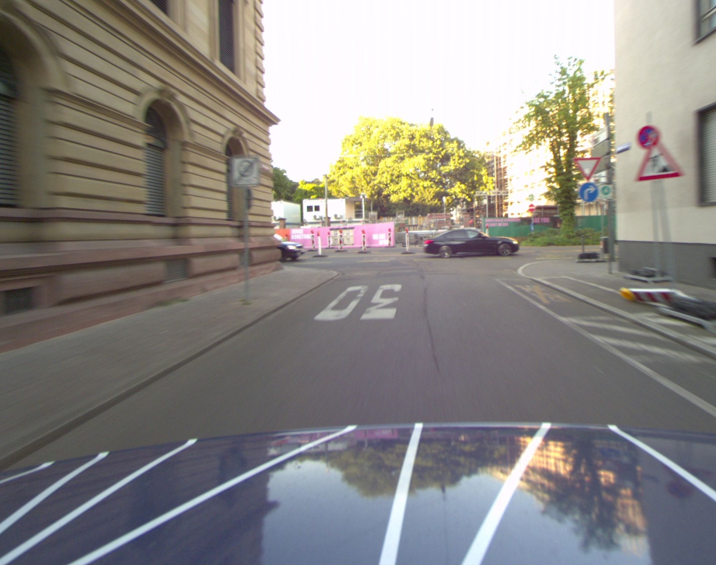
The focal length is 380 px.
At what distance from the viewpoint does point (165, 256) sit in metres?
8.60

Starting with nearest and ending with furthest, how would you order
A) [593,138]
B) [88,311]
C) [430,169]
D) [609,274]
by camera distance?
[88,311], [609,274], [593,138], [430,169]

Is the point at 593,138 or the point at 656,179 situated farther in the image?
the point at 593,138

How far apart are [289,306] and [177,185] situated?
3912 millimetres

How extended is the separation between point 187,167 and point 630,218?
459 inches

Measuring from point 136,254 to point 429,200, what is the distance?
4937 centimetres

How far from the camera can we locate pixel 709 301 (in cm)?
642

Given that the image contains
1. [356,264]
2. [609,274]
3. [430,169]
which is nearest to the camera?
[609,274]

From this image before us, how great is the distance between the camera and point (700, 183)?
6591 mm

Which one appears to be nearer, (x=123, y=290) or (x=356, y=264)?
(x=123, y=290)

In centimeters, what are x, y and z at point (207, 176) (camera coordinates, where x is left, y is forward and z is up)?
(383, 1047, 284)

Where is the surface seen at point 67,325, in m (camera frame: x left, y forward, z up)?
(4.17, 6.51, -0.56)

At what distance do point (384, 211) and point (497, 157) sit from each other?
24159 millimetres

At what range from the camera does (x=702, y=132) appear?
21.4ft

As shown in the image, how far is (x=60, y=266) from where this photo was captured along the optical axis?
20.8ft

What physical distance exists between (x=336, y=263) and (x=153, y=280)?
1120 centimetres

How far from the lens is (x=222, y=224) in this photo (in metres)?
11.4

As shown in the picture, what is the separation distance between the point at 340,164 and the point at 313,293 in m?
56.7

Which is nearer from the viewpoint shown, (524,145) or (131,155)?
(131,155)

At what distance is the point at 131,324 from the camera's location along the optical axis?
757 centimetres

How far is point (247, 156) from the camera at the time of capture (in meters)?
12.6

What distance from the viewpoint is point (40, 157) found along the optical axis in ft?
20.6

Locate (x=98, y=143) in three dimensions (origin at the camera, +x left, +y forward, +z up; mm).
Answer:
(4370, 7106, 2461)
